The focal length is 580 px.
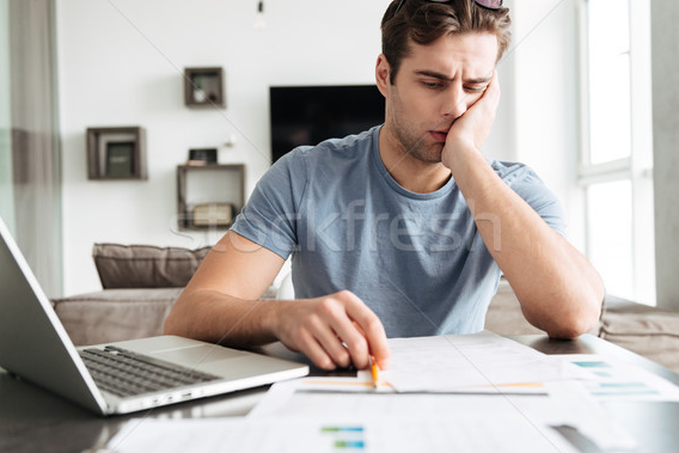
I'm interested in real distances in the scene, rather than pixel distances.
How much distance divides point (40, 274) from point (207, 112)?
1805 mm

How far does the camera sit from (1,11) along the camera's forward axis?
4.01 meters

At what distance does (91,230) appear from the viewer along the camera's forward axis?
483 cm

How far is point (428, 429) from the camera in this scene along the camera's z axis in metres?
0.45

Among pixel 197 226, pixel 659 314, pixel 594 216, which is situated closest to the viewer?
pixel 659 314

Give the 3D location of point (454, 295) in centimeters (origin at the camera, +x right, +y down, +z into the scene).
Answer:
(24, 14, 119)

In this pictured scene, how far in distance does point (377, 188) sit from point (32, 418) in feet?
2.86

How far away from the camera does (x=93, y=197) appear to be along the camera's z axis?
4.83 metres

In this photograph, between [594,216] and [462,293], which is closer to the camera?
[462,293]

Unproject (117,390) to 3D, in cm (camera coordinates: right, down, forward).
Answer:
(-21, 15, 54)

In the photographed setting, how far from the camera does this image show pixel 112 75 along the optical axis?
481 cm

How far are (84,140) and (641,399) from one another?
5.03 metres

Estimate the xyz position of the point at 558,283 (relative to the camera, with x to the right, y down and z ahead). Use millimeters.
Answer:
(359, 94, 952)

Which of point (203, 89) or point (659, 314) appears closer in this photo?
point (659, 314)

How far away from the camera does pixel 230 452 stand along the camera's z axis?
0.41m

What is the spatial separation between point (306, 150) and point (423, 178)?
0.27m

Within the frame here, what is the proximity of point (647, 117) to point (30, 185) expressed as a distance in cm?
414

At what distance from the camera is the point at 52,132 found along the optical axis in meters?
4.69

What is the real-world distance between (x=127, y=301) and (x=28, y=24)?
3.42m

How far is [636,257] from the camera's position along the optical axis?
310cm

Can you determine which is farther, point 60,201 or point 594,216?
point 60,201

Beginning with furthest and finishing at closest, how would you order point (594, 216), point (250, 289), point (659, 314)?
point (594, 216)
point (659, 314)
point (250, 289)

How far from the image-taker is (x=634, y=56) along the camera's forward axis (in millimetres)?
3082
